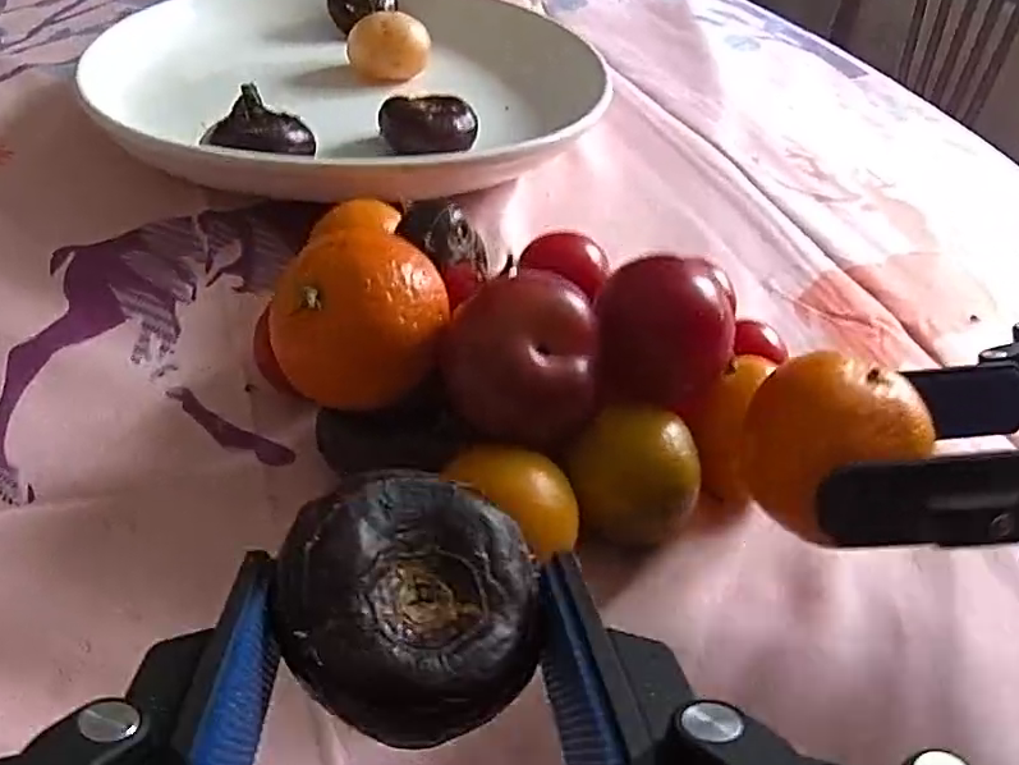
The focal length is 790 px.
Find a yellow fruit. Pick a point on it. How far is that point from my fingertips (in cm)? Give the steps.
Where the fingertips would meet: pixel (405, 586), depth ≈ 13.1 cm
Yellow fruit: pixel (521, 482), depth ≈ 17.3 cm
Ahead = object depth - fingertip depth = 17.3 - 13.1 = 4.2 cm
Right of the fingertips ≈ 2.6 cm
Down from the fingertips ≈ -1.2 cm
Total distance = √(ahead² + right² + down²) = √(4.2² + 2.6² + (-1.2)²) = 5.1 cm
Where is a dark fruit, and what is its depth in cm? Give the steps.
Location: (407, 586)
Edges: (274, 612), (533, 607)
Apparent size = √((533 - 274)² + (612 - 607)²) = 259 px
Physical size ≈ 3.6 cm
Depth = focal length × physical size / apparent size = 790 × 3.6 / 259 = 11.0 cm
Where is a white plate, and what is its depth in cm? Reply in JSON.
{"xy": [165, 72], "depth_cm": 37.6}
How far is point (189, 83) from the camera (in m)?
0.376
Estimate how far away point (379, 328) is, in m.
0.182
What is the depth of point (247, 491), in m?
0.209
